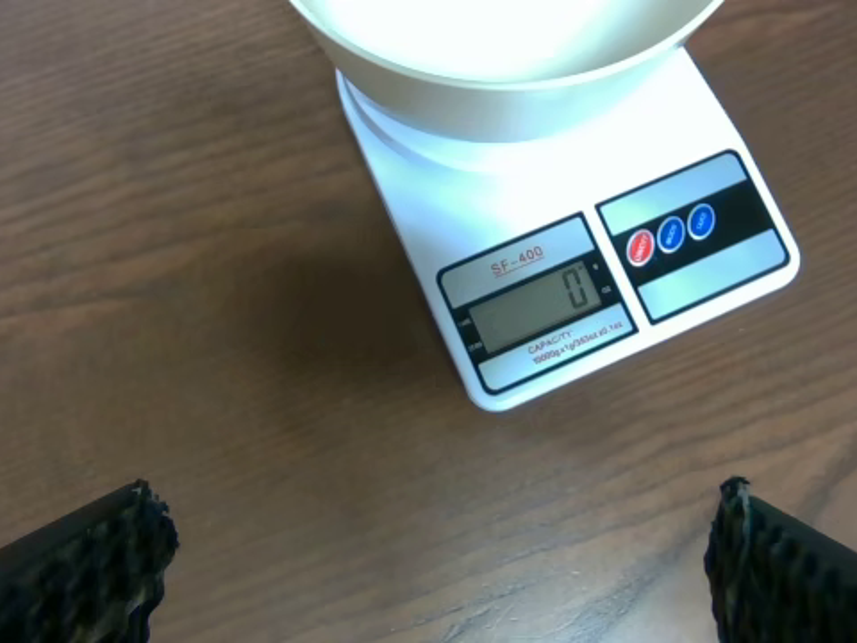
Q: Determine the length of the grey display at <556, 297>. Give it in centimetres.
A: 5.1 cm
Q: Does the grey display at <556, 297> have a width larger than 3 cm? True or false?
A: false
